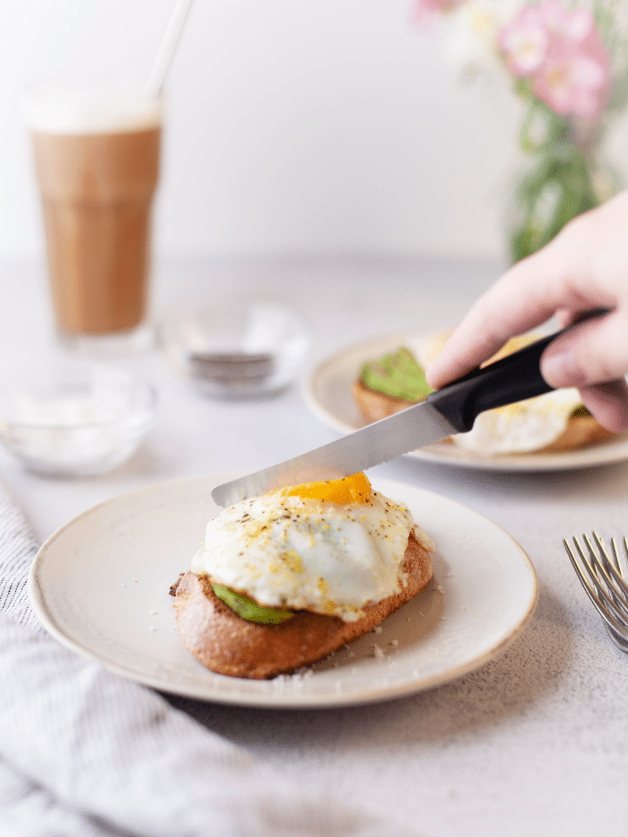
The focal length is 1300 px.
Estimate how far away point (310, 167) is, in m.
1.158
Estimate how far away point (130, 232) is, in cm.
89.6
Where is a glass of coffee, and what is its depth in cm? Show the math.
Location: (98, 209)
Endpoints: (91, 89), (105, 348)
Apparent size = √((105 - 91)² + (348 - 89)²) = 259 px
Real size ≈ 17.5 cm
Distance = focal length × real size / apparent size = 1300 × 17.5 / 259 = 87.8 cm
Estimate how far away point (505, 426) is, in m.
0.691
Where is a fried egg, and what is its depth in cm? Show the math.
Location: (311, 547)
Endpoints: (196, 554), (430, 541)
Apparent size = √((430 - 196)² + (554 - 541)²) = 234 px
Real size ≈ 9.3 cm
Distance = focal length × real size / apparent size = 1300 × 9.3 / 234 = 51.7 cm
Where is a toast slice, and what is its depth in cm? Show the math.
Location: (282, 638)
Endpoints: (185, 642), (427, 583)
Apparent size = √((427 - 185)² + (642 - 583)²) = 249 px
Real size ≈ 9.5 cm
Distance = focal length × real size / apparent size = 1300 × 9.5 / 249 = 49.6 cm
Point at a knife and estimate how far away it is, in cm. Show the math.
Location: (408, 426)
Endpoints: (217, 504), (605, 312)
Apparent size = √((605 - 217)² + (504 - 312)²) = 433 px
Real size ≈ 18.0 cm
Distance = focal length × real size / apparent size = 1300 × 18.0 / 433 = 54.0 cm
